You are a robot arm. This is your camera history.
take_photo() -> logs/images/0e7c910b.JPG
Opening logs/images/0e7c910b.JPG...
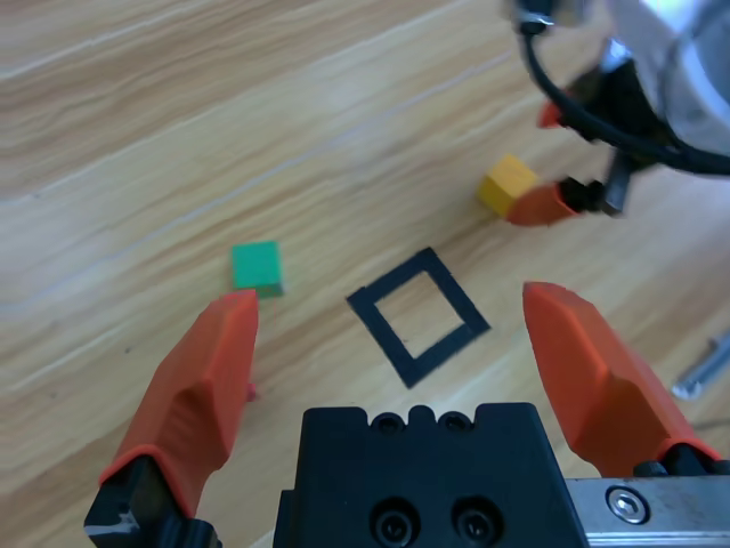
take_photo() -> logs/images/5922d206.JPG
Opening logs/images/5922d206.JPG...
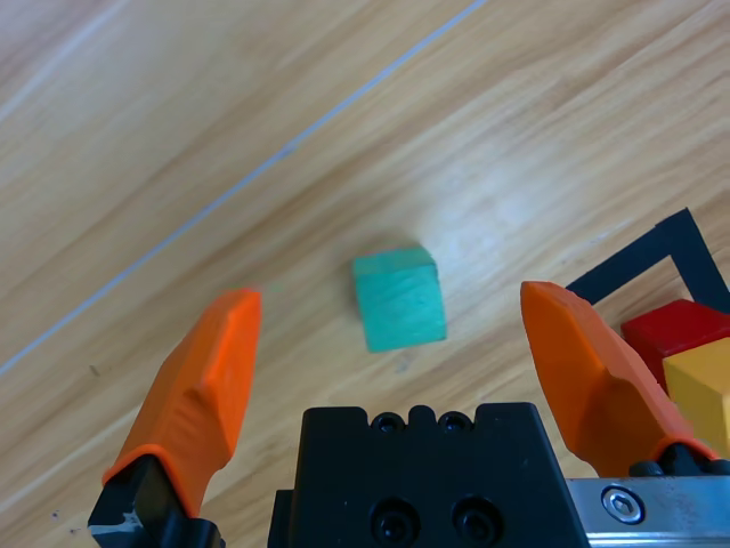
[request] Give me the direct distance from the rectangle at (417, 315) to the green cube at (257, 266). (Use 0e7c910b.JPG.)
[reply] Approx. 156 millimeters.
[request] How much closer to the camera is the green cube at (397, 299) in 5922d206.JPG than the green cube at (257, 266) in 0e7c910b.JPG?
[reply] 171 millimeters.
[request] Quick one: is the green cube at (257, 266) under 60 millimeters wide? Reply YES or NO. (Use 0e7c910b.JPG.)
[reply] YES.
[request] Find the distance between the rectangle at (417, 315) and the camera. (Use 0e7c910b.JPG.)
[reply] Approx. 429 millimeters.
